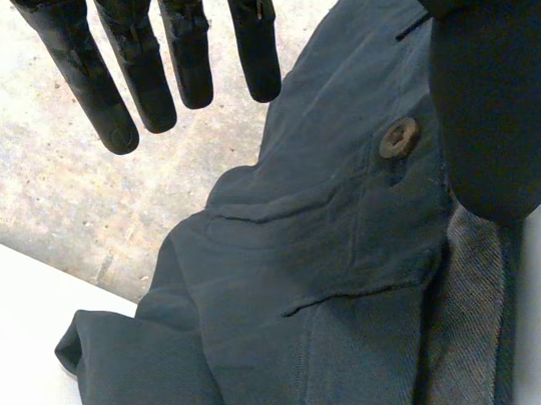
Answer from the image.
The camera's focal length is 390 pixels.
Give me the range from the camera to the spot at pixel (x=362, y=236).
The camera is 145 millimetres from the spot at pixel (x=362, y=236).
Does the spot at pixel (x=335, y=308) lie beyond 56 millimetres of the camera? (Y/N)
Y.
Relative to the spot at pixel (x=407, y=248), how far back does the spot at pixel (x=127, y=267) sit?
Depth difference is 309 millimetres.
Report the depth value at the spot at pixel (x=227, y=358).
Looks like 150 millimetres.
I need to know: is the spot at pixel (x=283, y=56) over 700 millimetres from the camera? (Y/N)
N.
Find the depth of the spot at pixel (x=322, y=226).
The depth is 175 millimetres.
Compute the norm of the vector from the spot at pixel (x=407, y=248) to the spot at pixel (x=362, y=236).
Close to 23 millimetres.
